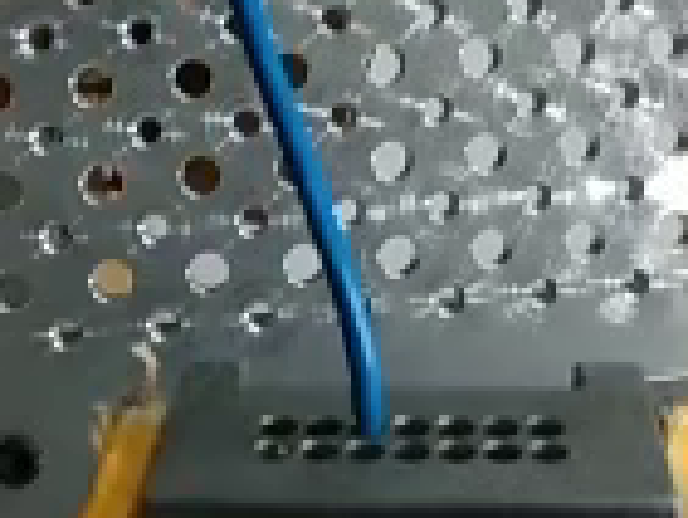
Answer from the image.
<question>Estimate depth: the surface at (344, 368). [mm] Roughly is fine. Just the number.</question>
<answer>314</answer>
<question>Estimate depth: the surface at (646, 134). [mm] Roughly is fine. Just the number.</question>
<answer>309</answer>
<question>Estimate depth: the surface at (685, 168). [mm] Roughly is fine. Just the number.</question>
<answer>310</answer>
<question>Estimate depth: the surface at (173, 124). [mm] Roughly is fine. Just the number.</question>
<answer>301</answer>
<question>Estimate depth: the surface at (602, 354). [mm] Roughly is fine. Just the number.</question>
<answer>313</answer>
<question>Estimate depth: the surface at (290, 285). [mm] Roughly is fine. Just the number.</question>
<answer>306</answer>
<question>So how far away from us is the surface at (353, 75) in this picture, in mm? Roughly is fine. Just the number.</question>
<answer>302</answer>
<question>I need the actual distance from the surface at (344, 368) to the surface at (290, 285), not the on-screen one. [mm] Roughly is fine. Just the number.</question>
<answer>23</answer>
